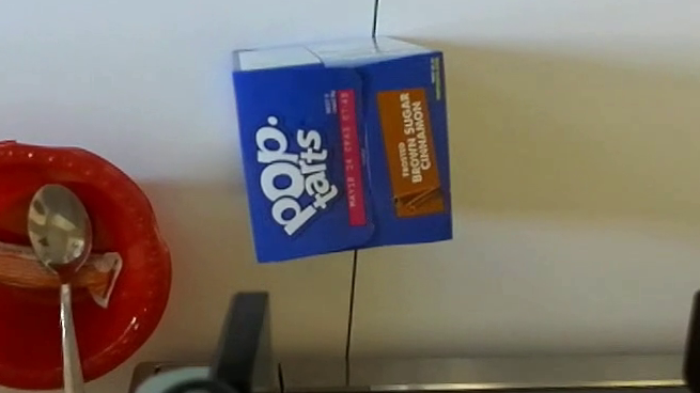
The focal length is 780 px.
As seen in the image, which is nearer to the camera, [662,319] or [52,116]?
[52,116]

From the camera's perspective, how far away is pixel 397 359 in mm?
539

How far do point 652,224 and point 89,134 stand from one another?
378 millimetres

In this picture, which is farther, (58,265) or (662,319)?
(662,319)

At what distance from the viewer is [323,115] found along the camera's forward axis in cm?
35.0

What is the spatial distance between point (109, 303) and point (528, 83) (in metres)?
0.298

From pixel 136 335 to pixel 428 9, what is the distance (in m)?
0.265

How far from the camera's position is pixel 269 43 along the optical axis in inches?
18.78

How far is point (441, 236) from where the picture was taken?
1.233 ft

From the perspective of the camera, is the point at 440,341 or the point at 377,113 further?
the point at 440,341

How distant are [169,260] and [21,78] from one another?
13.9 cm

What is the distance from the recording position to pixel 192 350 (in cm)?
51.6

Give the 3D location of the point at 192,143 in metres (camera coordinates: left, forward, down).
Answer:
(0.097, 0.484, -0.033)

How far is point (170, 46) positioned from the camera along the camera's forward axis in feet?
1.541

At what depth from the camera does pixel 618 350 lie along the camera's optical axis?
56.5cm

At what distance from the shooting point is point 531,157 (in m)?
0.520

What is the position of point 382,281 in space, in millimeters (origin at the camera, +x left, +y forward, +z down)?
(-21, 525, 57)

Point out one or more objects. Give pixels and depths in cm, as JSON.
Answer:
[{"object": "spoon", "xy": [59, 228], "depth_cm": 45.8}, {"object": "blue box", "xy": [341, 153], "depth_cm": 35.6}]
